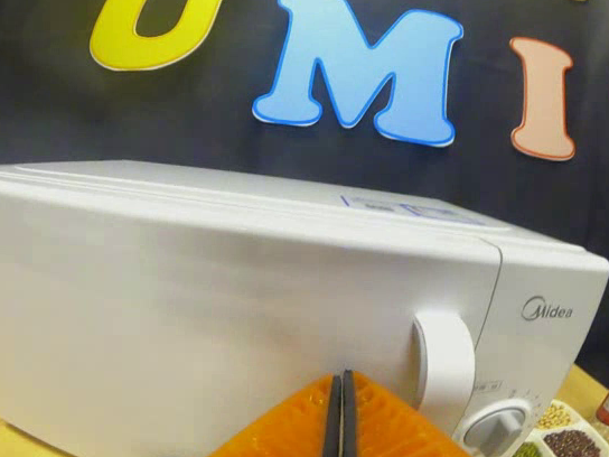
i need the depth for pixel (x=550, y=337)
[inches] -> 5.5
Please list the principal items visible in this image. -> Microwave, colourful letters, orange gripper fingers, divided tray of grains
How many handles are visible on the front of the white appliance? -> There is one handle visible.
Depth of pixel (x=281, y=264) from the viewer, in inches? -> 5.3
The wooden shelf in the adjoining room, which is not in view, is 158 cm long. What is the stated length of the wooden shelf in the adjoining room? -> 158 cm
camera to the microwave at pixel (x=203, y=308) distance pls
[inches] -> 5.4
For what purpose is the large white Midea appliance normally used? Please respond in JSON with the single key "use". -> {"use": "heating food"}
